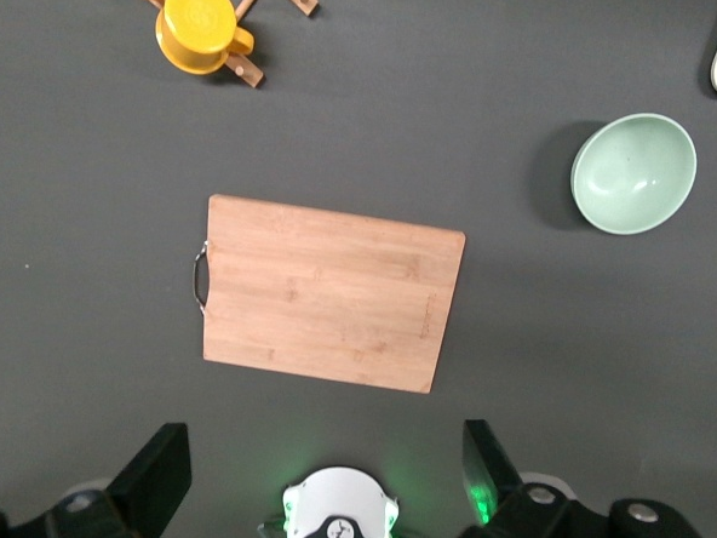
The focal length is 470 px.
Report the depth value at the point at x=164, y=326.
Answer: Somewhere near 67.0 cm.
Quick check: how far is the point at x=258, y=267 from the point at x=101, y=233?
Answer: My estimate is 21.9 cm.
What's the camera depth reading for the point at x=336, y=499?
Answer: The point at x=336, y=499 sits about 69.6 cm away.
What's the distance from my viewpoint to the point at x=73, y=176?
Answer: I'd estimate 60.6 cm.
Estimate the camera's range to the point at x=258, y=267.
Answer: 62.5 cm or so.
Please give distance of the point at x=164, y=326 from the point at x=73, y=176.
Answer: 23.2 cm
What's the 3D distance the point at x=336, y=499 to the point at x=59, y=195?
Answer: Best guess: 57.7 cm.
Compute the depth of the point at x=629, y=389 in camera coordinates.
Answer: Looks like 67.2 cm.
